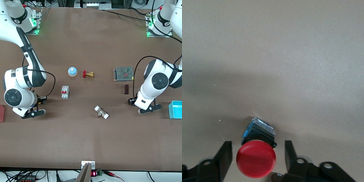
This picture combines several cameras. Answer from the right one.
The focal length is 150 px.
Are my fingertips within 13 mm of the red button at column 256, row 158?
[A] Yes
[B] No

[B] No

